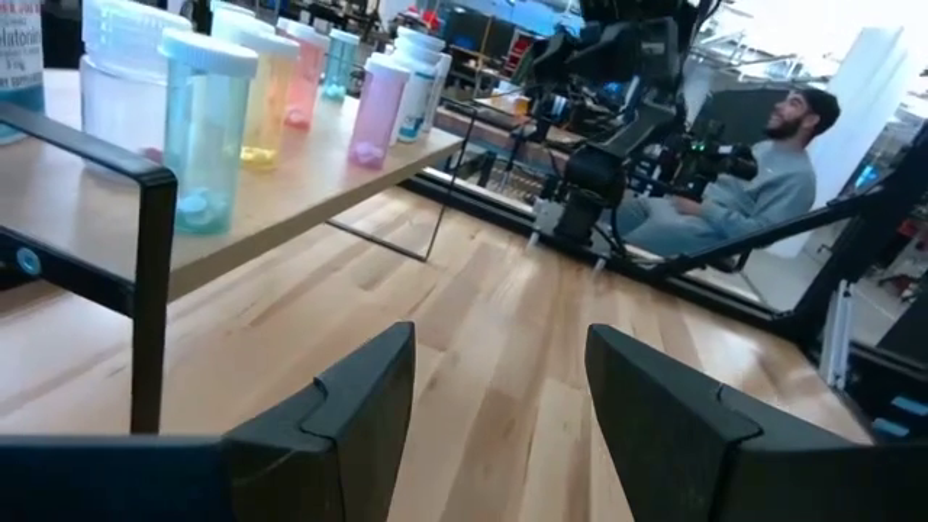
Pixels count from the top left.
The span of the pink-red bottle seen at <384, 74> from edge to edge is two centimetres.
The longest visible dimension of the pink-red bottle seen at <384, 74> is six centimetres.
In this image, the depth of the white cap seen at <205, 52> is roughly thirteen centimetres.
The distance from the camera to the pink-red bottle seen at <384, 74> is twenty-seven centimetres.
